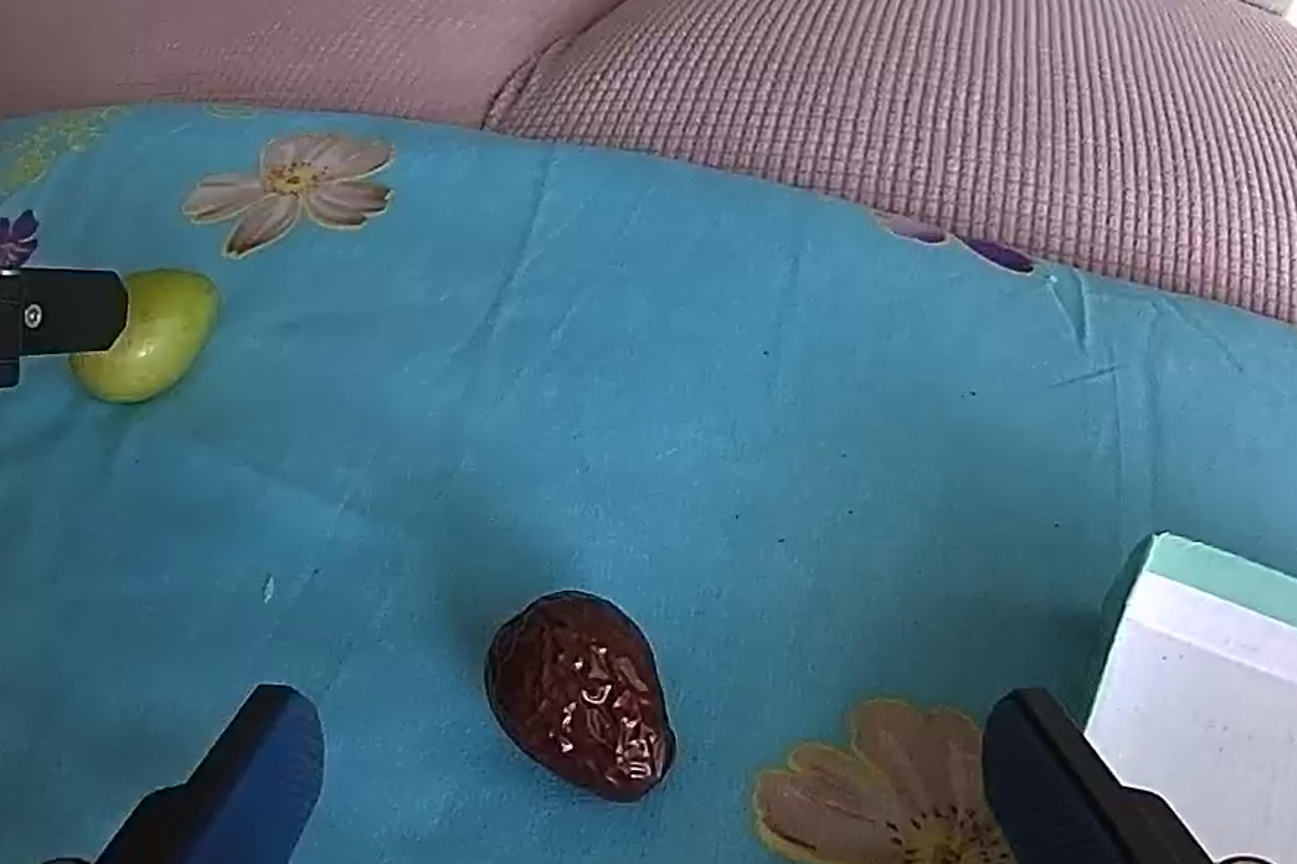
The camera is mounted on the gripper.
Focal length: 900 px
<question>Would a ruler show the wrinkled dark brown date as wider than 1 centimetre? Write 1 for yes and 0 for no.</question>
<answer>1</answer>
